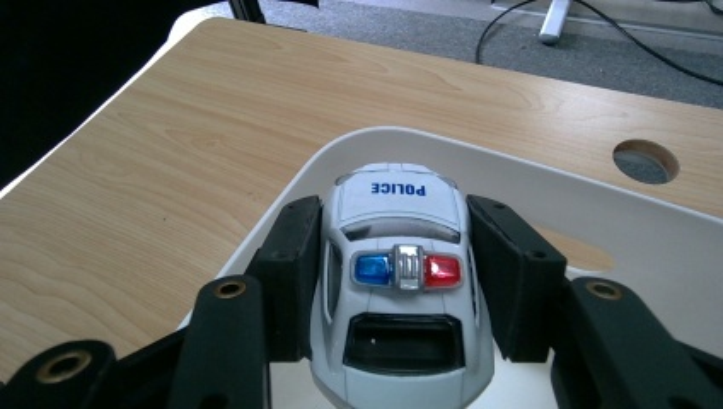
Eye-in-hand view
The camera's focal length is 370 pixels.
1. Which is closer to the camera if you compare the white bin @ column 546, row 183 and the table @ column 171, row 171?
the white bin
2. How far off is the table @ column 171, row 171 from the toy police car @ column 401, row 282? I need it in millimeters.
roughly 351 millimetres
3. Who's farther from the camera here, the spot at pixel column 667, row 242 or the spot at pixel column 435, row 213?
the spot at pixel column 667, row 242
